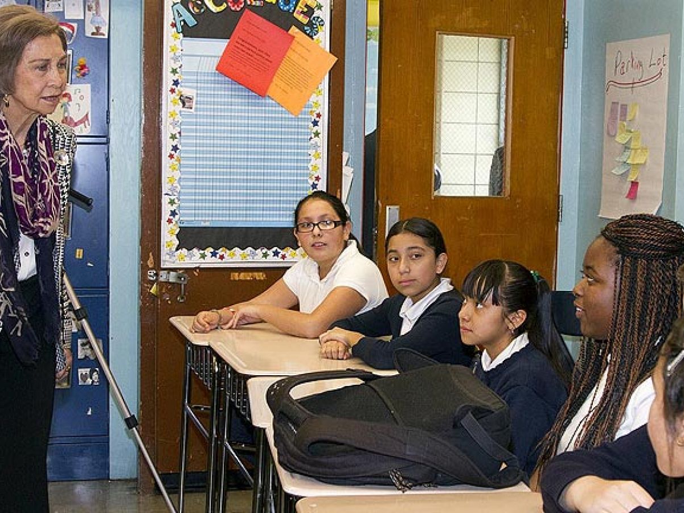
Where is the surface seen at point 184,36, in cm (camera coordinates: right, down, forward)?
(-63, -89, 412)

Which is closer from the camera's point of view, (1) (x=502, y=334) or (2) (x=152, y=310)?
(1) (x=502, y=334)

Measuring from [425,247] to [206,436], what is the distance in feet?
3.46

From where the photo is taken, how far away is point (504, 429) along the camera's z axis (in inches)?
76.0

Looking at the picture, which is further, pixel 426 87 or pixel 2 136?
pixel 426 87

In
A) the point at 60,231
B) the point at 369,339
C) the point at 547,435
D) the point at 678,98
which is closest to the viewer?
the point at 547,435

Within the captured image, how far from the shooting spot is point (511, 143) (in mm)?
4586

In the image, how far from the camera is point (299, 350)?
3232mm

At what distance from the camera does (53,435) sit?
433 cm

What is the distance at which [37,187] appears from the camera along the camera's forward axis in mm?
2408

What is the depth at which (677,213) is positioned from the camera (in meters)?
3.94

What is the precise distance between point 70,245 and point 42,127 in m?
1.85

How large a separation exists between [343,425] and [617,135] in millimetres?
2882

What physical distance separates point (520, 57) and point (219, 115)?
139 cm

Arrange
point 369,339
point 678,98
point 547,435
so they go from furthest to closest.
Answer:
point 678,98, point 369,339, point 547,435

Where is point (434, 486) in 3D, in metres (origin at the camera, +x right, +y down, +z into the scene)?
(0.17, 0.43, 1.92)

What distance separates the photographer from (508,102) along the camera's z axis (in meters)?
4.57

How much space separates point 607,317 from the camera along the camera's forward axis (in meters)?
2.08

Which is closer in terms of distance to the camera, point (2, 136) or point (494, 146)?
point (2, 136)

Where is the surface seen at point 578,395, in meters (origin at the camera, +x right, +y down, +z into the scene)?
(0.49, 0.29, 2.12)

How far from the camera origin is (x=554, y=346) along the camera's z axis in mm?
2618

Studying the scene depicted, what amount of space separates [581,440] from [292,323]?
166cm

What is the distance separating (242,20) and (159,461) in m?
1.86
